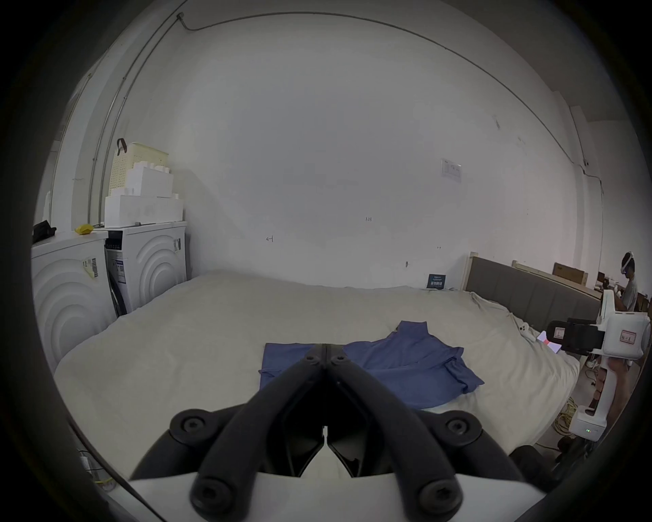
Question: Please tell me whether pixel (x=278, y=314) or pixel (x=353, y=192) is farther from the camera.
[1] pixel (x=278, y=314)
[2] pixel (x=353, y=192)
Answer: [2] pixel (x=353, y=192)

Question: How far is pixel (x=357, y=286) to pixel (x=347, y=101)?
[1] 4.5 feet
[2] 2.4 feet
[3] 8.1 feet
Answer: [1] 4.5 feet

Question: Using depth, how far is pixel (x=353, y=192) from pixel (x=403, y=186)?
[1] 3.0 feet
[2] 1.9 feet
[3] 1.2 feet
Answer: [3] 1.2 feet

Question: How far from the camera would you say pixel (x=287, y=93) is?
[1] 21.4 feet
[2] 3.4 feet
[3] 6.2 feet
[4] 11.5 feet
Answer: [2] 3.4 feet

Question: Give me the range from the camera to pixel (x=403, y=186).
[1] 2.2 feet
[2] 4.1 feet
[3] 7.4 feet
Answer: [2] 4.1 feet

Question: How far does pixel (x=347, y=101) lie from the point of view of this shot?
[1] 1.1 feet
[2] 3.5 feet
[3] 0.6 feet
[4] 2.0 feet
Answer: [2] 3.5 feet

